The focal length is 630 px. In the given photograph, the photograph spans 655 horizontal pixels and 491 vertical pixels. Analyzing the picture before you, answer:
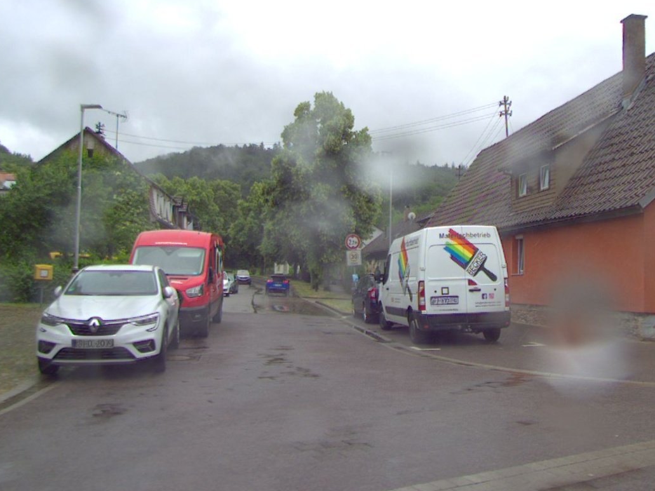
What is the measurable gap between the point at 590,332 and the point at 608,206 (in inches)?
110

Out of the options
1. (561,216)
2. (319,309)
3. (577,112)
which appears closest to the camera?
(561,216)

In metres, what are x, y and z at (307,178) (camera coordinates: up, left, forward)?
(4.70, 1.45, 45.47)

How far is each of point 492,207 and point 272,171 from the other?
27617 mm

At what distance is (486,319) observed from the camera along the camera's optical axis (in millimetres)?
13347

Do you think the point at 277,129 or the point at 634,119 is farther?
the point at 277,129

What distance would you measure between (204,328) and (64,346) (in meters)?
5.94

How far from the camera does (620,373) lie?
9509mm

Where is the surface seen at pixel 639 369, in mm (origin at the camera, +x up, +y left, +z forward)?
(-1859, -4863, 9774)

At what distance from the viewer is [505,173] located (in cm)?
2440

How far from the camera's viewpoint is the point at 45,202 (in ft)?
74.1

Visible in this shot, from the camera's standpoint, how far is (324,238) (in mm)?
44992

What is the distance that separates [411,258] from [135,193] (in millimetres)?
26092

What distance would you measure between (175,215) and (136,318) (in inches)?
1542

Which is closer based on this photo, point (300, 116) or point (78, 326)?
point (78, 326)

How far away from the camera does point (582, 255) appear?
51.4 ft

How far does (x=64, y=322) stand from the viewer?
336 inches

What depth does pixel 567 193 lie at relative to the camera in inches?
678

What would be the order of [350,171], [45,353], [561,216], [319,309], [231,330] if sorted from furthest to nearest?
[350,171], [319,309], [561,216], [231,330], [45,353]

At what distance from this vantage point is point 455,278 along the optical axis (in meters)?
13.3

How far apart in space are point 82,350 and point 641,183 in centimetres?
1181

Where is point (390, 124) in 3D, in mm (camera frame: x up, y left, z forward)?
(4512, -2460, 24400)

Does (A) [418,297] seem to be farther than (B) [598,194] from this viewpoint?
No
